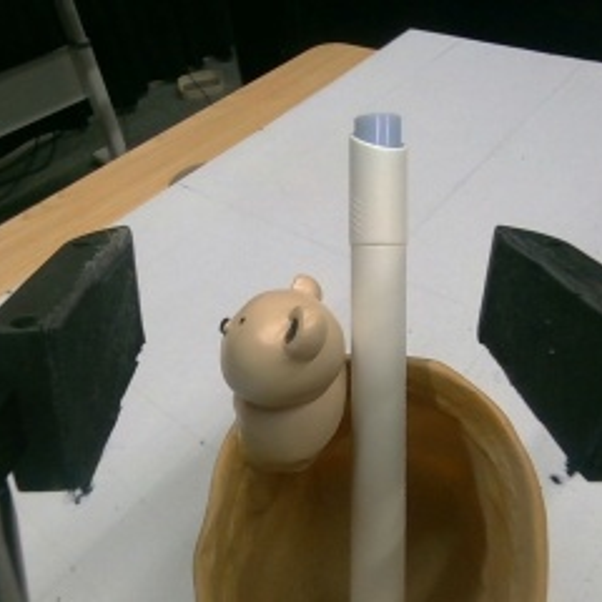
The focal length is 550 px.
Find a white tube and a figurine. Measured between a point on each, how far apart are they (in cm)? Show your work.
White tube: pixel (377, 219), depth ≈ 11.5 cm
Figurine: pixel (282, 344), depth ≈ 10.5 cm
Difference in the image plane ≈ 3.3 cm
Depth difference = 11.5 − 10.5 = 1.0 cm
Total distance = √(difference in the image plane² + depth difference²) = √(3.3² + 1.0²) = 3.4 cm
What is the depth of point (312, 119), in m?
0.383
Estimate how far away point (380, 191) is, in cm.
11.5
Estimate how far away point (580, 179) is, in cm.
30.0
